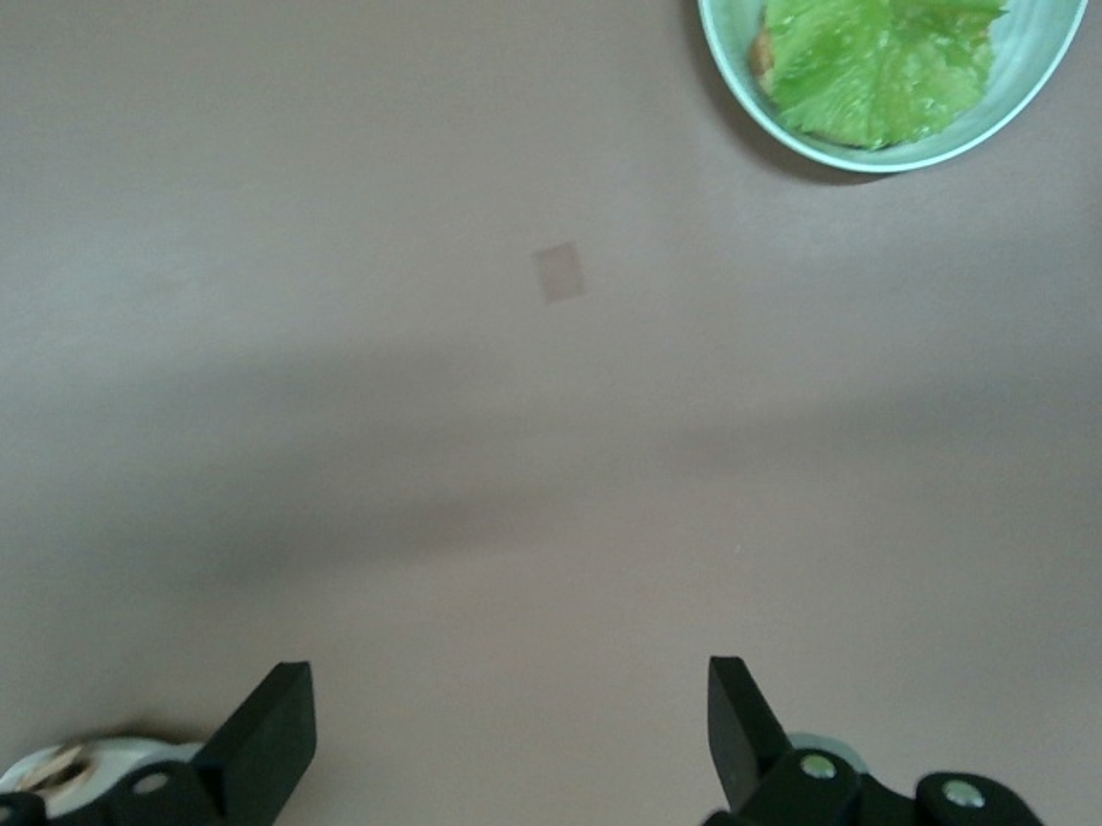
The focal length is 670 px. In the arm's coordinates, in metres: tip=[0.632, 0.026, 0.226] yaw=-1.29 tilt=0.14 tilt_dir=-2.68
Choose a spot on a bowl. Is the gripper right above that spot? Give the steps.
Bowl: pixel (1030, 35)
Where the gripper would land: (527, 435)
Offset right in the image ~ 0.266 m
Offset up in the image ~ 0.208 m
Image right, in the arm's axes = (cos(yaw), sin(yaw)) = (cos(-1.29), sin(-1.29)) = (0.277, -0.961)
Image up, in the arm's axes = (-sin(yaw), cos(yaw)) = (0.961, 0.277)
Move = offset right * image right + offset up * image up = 0.266 * (0.277, -0.961) + 0.208 * (0.961, 0.277) = (0.274, -0.198) m
Goal = tip + move = (0.632, 0.026) + (0.274, -0.198) = (0.906, -0.172) m
Length of the move = sqrt(0.274**2 + (-0.198)**2) = 0.338 m
Lined up (within 0.02 m)? 0.338 >= 0.02, so no
